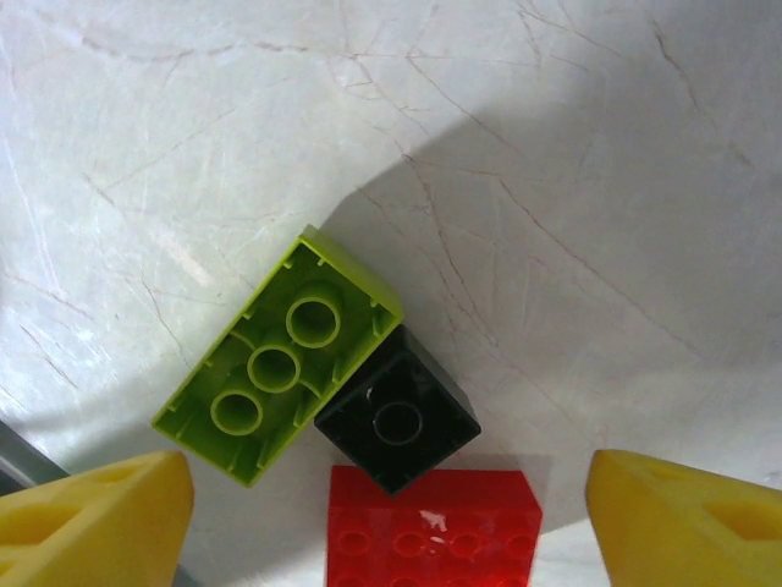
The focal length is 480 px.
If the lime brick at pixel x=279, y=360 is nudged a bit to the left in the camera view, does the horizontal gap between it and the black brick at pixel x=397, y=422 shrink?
no
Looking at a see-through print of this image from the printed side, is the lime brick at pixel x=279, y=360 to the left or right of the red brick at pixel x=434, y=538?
left
